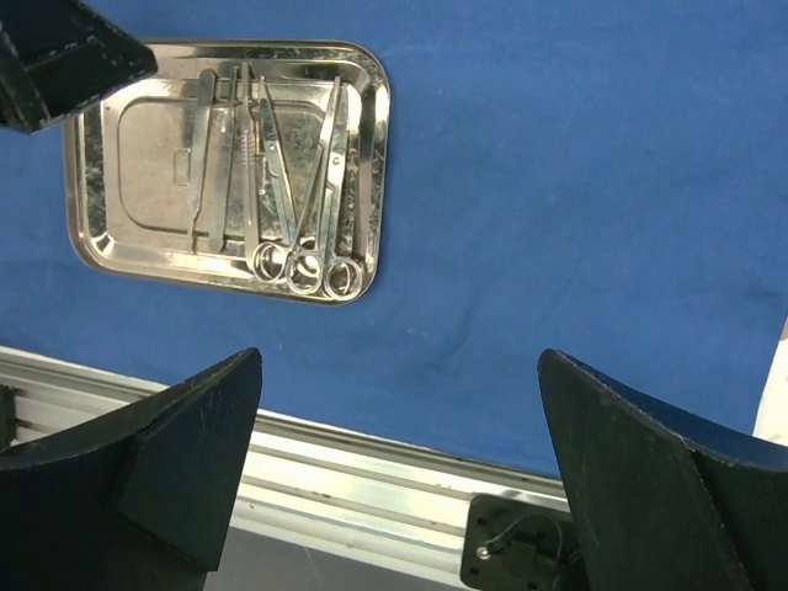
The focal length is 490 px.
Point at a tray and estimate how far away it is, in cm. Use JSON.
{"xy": [136, 165], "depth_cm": 35.2}
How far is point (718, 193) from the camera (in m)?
0.264
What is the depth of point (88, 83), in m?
0.227
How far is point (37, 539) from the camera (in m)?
0.060
